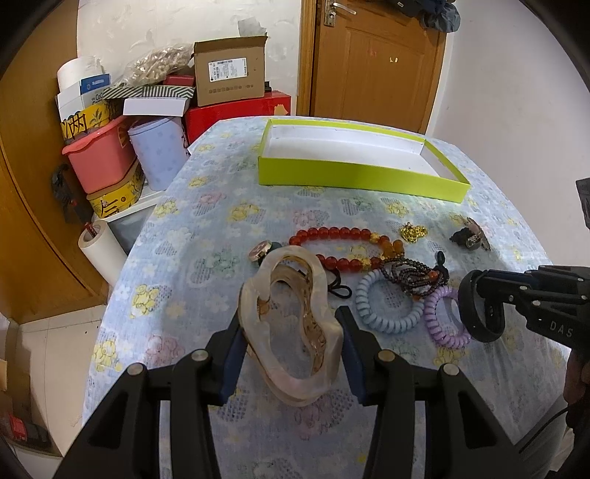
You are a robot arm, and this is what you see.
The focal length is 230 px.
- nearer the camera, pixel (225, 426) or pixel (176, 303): pixel (225, 426)
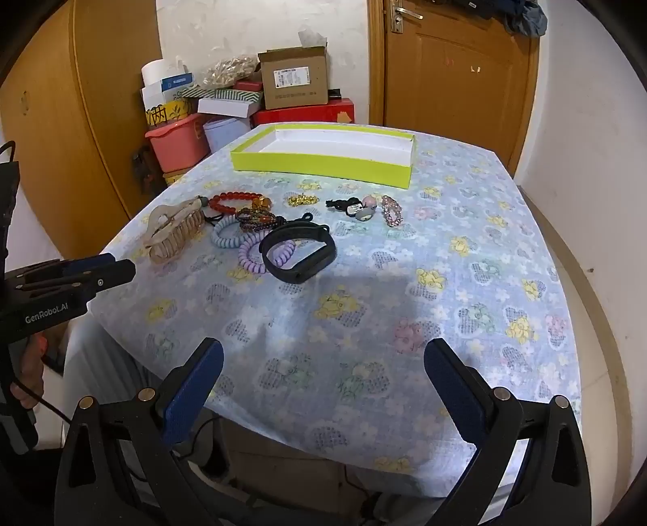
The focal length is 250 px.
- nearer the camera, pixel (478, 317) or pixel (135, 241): pixel (478, 317)
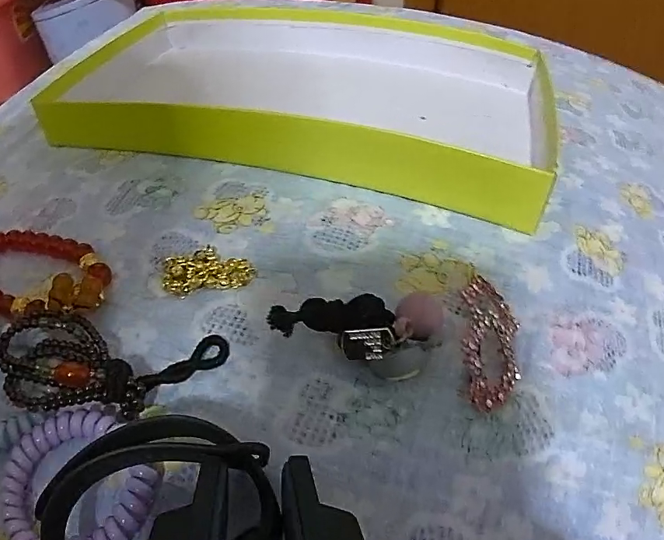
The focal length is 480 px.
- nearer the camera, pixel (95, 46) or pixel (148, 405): pixel (148, 405)
